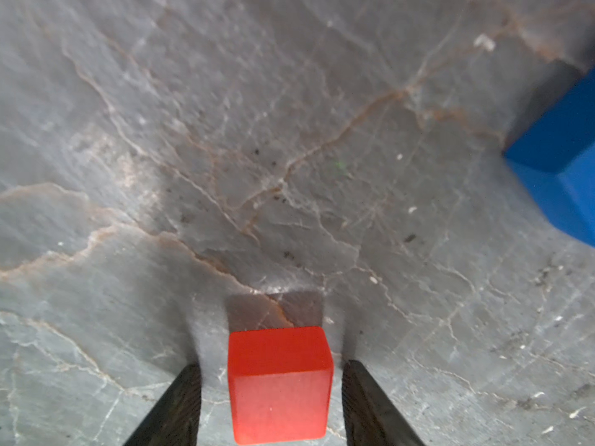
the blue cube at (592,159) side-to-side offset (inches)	right 2.5
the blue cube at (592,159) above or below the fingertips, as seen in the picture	above
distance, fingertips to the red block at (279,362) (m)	0.020
